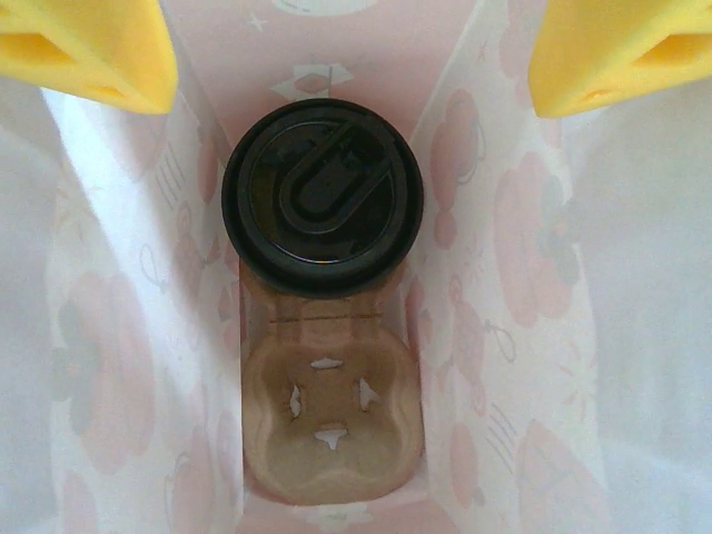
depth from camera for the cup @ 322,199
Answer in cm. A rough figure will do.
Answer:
18
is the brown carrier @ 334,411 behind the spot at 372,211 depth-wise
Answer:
Yes.
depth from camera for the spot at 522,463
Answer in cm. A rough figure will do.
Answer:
14
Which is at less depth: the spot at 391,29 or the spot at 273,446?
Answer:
spot at 391,29
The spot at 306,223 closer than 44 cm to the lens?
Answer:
Yes.
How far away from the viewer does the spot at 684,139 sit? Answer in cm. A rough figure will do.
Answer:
8
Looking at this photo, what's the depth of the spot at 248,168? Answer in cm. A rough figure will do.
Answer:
18
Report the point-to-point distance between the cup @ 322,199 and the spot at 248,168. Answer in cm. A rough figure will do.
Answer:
3
